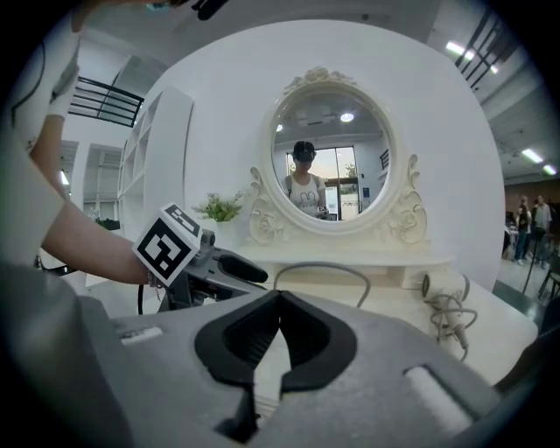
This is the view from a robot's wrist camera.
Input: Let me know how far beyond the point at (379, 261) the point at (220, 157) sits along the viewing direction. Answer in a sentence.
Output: The depth of the point at (220, 157) exceeds that of the point at (379, 261) by 0.300 meters.
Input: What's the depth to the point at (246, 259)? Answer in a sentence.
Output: Seen from the camera, the point at (246, 259) lies at a depth of 0.251 meters.
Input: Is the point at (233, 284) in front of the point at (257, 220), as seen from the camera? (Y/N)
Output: Y.
